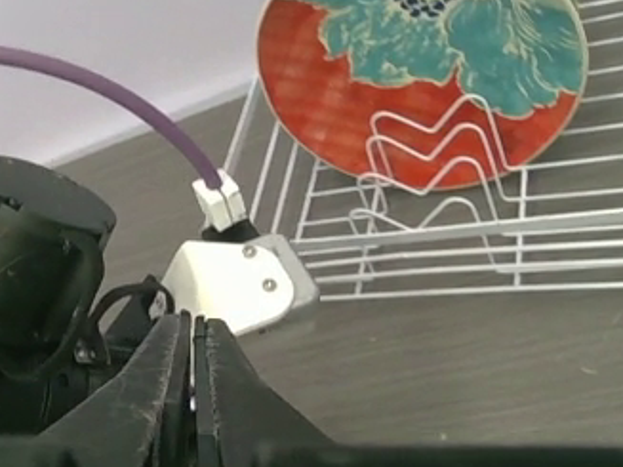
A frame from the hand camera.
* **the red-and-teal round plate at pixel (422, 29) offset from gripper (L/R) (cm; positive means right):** +15
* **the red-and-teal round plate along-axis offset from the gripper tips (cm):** 35
